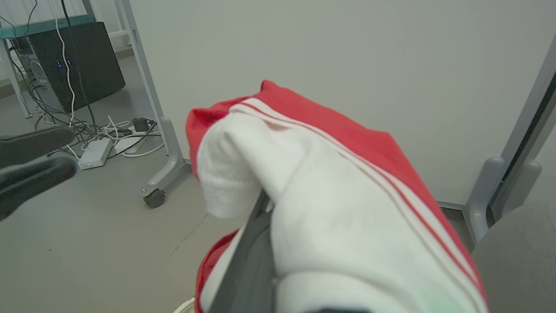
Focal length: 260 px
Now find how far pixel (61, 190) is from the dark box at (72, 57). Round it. 106 centimeters
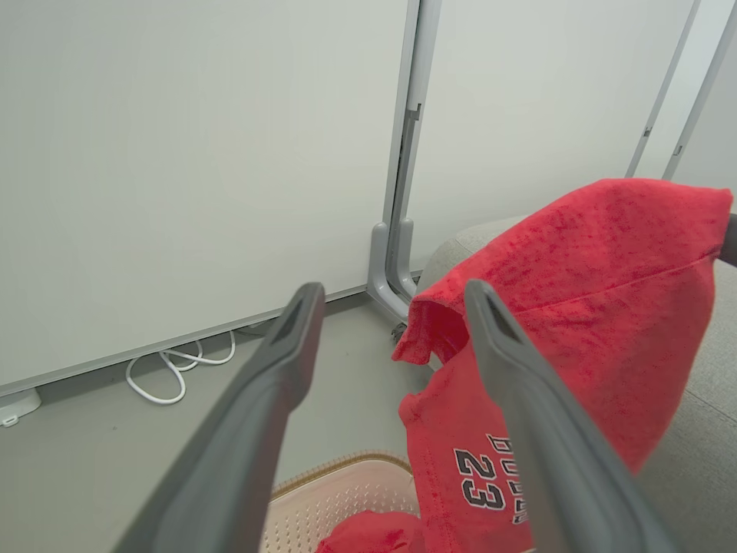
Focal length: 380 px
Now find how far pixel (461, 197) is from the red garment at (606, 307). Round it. 84 centimeters
